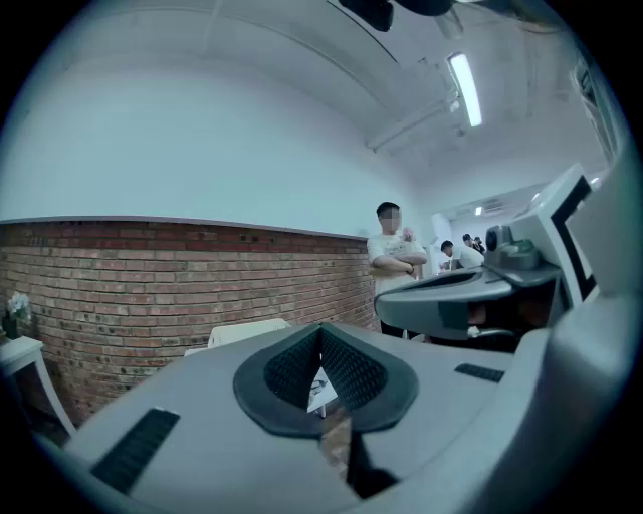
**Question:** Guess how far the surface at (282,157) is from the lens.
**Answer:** 0.93 meters.

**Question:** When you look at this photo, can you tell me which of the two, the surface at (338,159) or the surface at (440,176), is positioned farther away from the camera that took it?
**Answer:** The surface at (440,176).

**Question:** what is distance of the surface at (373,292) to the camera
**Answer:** 1.56 meters.

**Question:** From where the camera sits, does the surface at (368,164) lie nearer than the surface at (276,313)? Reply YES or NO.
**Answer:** NO.

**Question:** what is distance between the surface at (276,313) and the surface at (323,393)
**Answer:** 0.62 meters.

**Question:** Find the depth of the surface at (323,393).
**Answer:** 0.38 meters.

